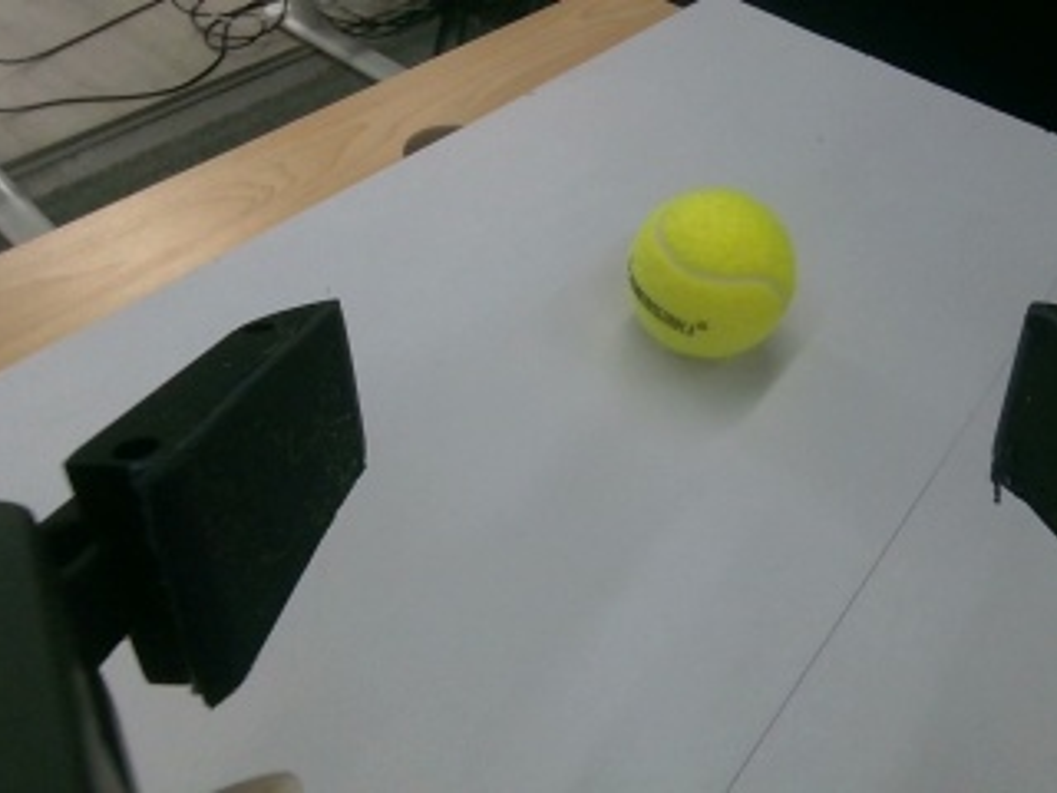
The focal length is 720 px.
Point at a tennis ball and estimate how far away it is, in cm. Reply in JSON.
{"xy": [708, 252], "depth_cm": 25.9}
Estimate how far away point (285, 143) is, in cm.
41.4
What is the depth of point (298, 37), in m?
1.77
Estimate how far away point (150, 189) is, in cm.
38.0
